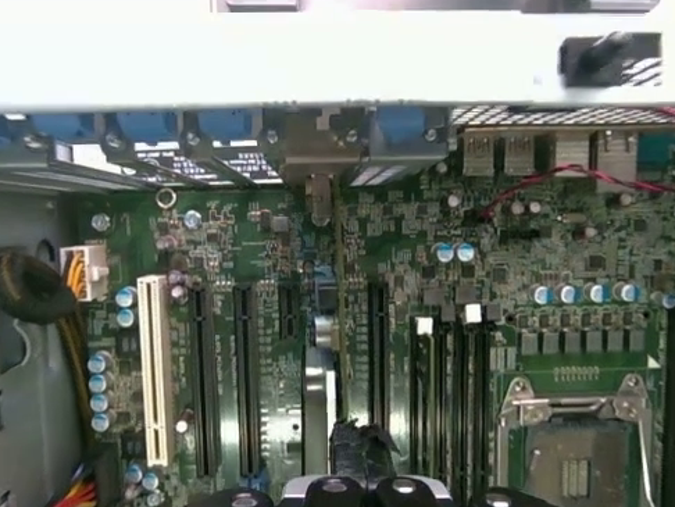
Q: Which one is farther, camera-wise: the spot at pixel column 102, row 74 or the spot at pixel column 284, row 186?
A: the spot at pixel column 284, row 186
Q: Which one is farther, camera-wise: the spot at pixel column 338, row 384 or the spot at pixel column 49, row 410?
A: the spot at pixel column 49, row 410
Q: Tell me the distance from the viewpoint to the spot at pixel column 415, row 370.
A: approximately 25.6 cm
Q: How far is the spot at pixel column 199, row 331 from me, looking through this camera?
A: approximately 25.1 cm
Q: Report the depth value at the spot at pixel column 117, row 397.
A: approximately 25.0 cm
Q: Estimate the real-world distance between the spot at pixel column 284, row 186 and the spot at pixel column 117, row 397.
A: approximately 12.5 cm
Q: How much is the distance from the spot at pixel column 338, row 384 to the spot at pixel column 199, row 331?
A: approximately 9.2 cm
